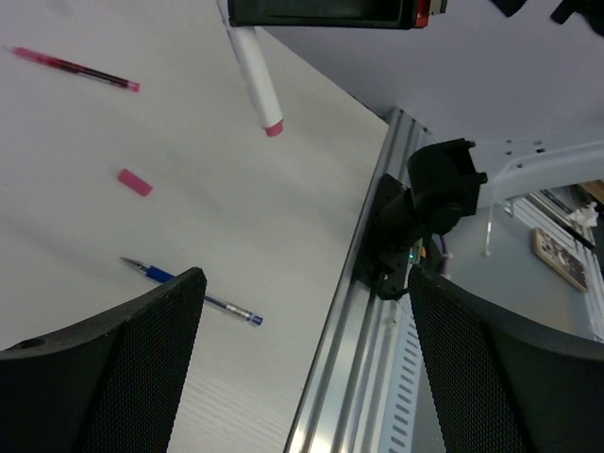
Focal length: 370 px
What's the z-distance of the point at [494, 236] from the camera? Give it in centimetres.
65.4 cm.
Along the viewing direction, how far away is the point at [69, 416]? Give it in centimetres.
6.8 cm.
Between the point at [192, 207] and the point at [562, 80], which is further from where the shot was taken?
The point at [562, 80].
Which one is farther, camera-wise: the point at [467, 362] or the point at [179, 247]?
The point at [179, 247].
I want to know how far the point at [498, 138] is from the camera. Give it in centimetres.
69.4 cm.
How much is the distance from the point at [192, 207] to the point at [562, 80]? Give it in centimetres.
61.4 cm.
